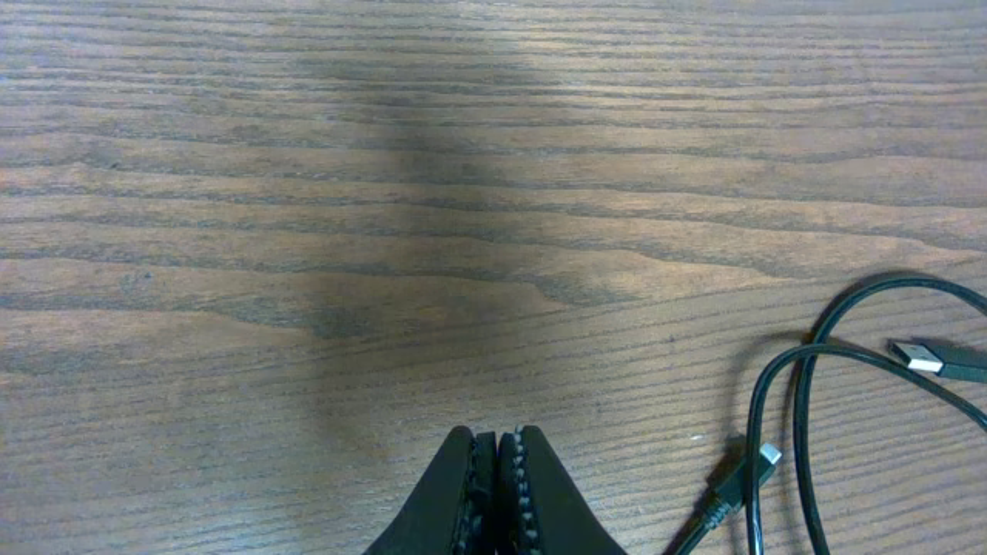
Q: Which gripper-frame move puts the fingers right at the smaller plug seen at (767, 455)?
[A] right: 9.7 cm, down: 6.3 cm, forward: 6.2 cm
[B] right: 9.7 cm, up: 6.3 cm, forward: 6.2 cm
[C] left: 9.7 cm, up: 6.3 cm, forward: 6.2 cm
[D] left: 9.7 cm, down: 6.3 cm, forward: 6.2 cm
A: A
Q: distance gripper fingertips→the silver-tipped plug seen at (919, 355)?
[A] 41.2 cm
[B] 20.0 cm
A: B
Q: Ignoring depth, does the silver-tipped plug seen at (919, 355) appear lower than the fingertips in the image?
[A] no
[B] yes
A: A
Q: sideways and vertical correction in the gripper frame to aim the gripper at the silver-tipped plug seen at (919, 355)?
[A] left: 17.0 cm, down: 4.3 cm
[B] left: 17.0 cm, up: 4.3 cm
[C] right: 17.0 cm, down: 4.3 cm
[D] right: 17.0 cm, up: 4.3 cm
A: C
